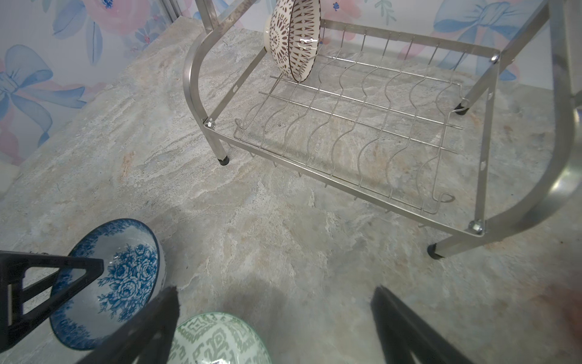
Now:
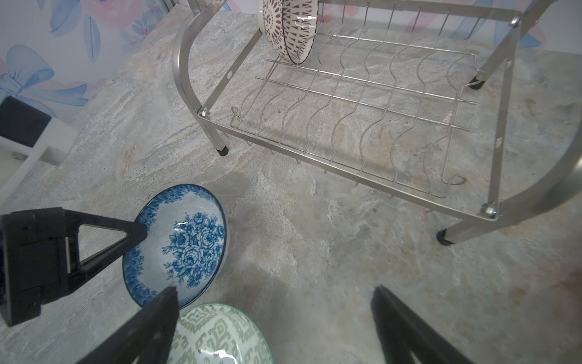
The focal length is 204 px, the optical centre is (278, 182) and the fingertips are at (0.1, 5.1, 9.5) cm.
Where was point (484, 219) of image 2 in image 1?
[471, 235]
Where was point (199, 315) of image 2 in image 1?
[199, 325]
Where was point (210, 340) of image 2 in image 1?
[207, 351]
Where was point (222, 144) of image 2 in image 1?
[223, 154]
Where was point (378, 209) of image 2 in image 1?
[373, 223]
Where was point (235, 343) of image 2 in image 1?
[233, 354]
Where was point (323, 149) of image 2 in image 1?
[322, 163]
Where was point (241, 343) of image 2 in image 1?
[239, 353]
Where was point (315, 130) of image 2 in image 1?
[314, 145]
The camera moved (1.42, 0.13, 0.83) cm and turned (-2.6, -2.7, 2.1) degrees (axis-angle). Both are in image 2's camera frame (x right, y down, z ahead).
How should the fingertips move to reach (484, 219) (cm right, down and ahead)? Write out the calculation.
In image 1: (471, 235)
Lens distortion: small
Corrected for the turn = (471, 235) rotated by (2.6, 2.7, -2.1) degrees = (490, 220)
Disparity in x = 490 - 484 = 6 px, too small to triangulate
Depth by eye ≈ 16.1 cm
Right of the camera ≈ 16.3 cm
Down from the camera ≈ 2.7 cm
Offset = (right, down, depth) - fingertips = (16.3, 2.7, 16.1) - (0.1, 5.1, 9.5) = (16.2, -2.4, 6.6) cm
Between the fingers? no
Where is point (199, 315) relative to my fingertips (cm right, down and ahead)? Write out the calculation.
In image 1: (199, 325)
Lens distortion: small
Corrected for the turn = (199, 325) rotated by (2.6, 2.7, -2.1) degrees = (217, 312)
Disparity in x = 217 - 199 = 18 px
Pixels from centre = 217 - 278 = -61 px
Depth = (focal length · move right - pixels from centre · move ahead) / disparity = (204 · 1.42 - (-61) · 0.83) / 18 = (289.68 - (-50.63)) / 18 = 340.31 / 18 = 18.9 cm
Right of the camera ≈ -7.3 cm
Down from the camera ≈ 11.5 cm
Offset = (right, down, depth) - fingertips = (-7.3, 11.5, 18.9) - (0.1, 5.1, 9.5) = (-7.4, 6.4, 9.4) cm
Between the fingers? no
